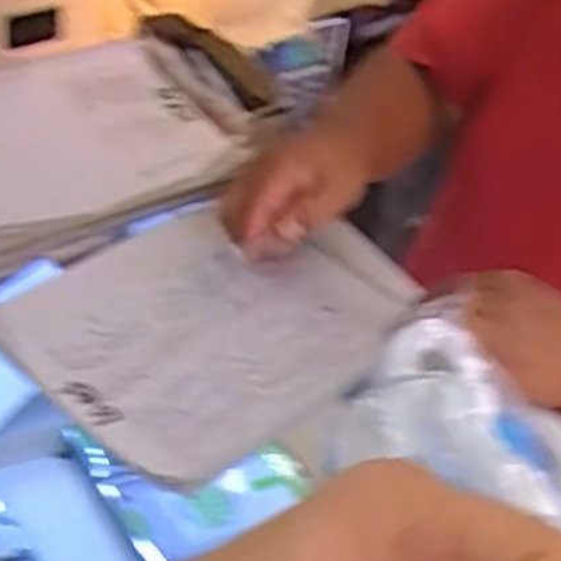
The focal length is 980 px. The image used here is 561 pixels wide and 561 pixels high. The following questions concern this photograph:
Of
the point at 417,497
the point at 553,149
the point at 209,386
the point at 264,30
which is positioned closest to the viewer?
the point at 417,497

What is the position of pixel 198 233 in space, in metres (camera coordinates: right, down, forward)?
(-0.060, -0.034, 0.708)

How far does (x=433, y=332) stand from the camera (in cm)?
55.2

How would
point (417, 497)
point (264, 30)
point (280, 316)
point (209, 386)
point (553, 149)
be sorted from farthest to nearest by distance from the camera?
point (264, 30) > point (553, 149) > point (280, 316) > point (209, 386) > point (417, 497)

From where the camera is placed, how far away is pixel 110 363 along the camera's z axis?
0.621 meters

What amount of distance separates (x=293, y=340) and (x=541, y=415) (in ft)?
0.549

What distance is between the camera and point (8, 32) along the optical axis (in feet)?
4.620

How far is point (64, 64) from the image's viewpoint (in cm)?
84.0

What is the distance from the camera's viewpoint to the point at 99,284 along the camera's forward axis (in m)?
0.657

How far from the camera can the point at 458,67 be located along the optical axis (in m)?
0.871

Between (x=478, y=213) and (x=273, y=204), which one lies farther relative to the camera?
(x=478, y=213)

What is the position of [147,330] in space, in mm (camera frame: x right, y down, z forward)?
(-88, 33, 645)

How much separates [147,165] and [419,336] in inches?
11.17

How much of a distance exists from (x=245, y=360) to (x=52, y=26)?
3.195ft

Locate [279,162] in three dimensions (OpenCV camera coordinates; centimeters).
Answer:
(-0.1, -8.0, 67.2)

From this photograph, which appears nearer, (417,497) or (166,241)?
(417,497)

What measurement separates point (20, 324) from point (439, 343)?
26.5 cm

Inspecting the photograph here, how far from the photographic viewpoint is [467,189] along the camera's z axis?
0.892m

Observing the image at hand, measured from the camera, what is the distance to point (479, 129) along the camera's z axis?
0.878m

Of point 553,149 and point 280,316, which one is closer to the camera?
point 280,316

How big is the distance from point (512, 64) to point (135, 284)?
1.287 feet

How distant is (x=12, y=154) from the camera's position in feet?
2.436

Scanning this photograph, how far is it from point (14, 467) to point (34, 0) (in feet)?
2.565
